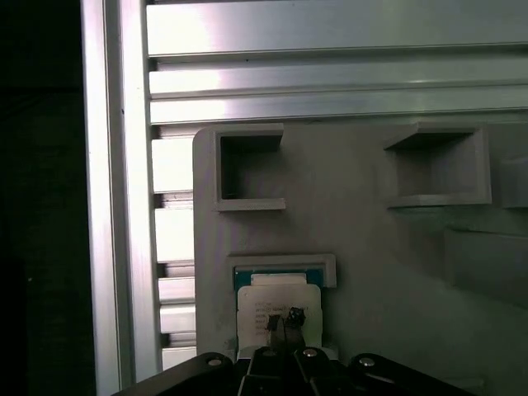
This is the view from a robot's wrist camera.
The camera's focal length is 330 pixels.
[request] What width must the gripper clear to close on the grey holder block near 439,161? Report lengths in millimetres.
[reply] 49 mm
